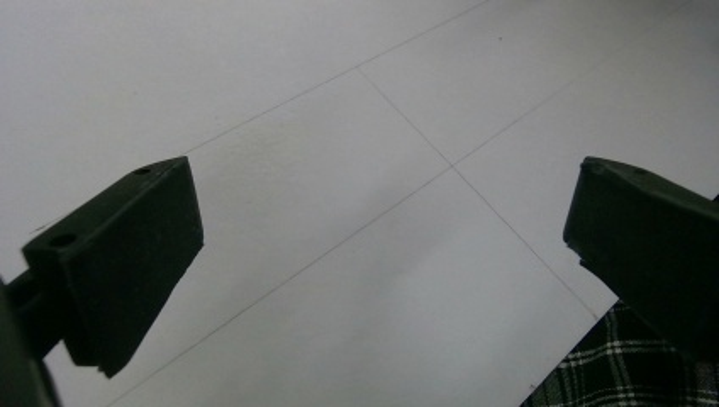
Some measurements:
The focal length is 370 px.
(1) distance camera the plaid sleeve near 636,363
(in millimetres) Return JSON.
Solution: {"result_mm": 169}
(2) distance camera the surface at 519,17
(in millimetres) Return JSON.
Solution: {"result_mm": 276}
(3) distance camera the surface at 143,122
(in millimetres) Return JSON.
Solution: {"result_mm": 210}
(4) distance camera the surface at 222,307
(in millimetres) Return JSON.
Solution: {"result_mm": 171}
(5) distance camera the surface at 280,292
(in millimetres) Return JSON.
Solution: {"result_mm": 176}
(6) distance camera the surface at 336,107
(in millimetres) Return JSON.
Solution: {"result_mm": 226}
